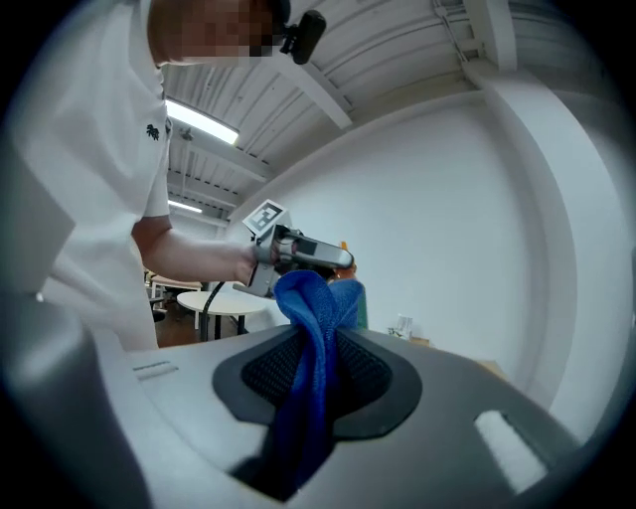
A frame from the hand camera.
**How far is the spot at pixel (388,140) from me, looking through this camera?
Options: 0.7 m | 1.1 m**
1.1 m

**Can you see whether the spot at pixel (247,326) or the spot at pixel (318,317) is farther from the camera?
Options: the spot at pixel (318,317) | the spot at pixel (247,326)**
the spot at pixel (247,326)

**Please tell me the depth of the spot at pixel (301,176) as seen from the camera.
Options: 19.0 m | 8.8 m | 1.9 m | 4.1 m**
1.9 m

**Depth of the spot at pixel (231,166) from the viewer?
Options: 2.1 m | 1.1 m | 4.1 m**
2.1 m

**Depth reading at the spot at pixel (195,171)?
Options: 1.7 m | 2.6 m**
2.6 m

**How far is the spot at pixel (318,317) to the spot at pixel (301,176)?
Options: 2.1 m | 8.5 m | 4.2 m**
2.1 m

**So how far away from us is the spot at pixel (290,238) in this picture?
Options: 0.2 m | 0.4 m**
0.2 m

